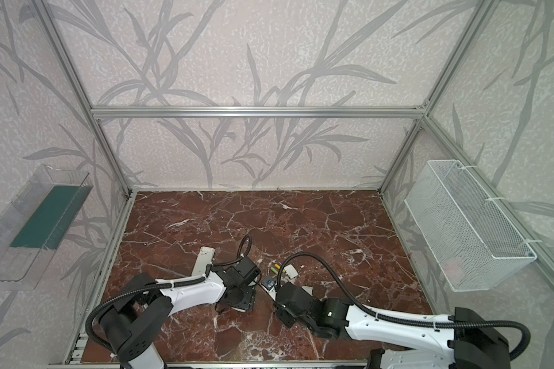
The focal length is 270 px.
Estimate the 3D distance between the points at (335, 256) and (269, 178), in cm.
46.1
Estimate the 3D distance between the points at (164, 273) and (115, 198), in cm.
46.7
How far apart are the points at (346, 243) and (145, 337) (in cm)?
85.1
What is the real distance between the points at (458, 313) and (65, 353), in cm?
104.7
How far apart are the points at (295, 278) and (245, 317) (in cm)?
22.7
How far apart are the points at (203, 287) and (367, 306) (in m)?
0.343
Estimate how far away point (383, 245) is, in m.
1.059
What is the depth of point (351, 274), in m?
0.981
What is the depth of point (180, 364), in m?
0.802
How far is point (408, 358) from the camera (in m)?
0.598
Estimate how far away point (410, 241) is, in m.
1.112
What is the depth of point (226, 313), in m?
0.885
